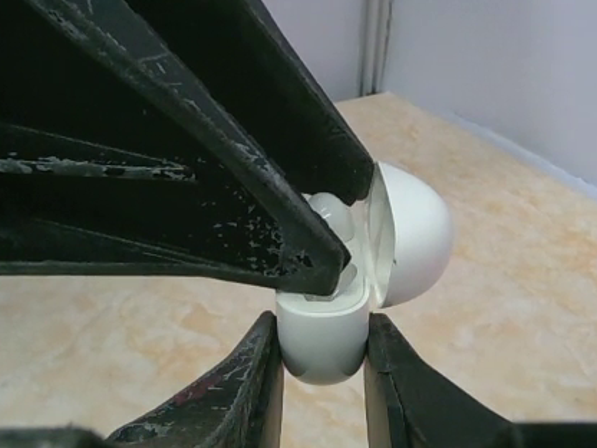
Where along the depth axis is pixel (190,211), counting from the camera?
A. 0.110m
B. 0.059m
A.
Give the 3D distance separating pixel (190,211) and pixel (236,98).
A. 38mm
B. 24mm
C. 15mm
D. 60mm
A.
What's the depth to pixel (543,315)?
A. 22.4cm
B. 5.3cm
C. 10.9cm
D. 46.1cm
D.
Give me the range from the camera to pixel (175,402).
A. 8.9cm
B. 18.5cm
A.
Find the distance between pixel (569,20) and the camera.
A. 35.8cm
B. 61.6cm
B.
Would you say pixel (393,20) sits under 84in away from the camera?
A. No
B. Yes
B.
